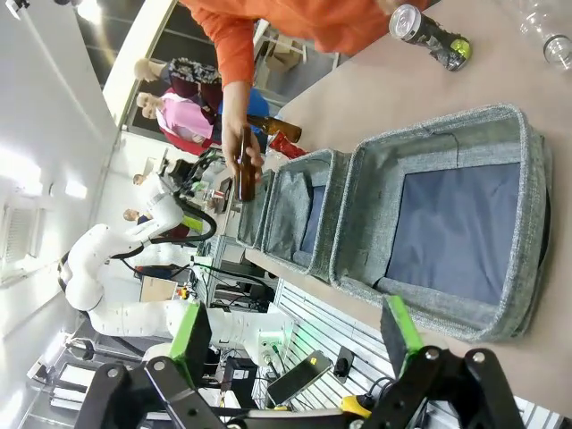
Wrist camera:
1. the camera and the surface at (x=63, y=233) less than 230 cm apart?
No.
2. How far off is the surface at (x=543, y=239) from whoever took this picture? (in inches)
~9.4 in.
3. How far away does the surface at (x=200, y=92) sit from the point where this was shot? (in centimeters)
~219.1 cm.
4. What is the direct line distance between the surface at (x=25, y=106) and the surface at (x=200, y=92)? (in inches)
~64.3 in.
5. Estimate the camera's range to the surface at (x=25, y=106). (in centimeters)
~201.1 cm.
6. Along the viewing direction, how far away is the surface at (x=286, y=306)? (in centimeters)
~112.0 cm.
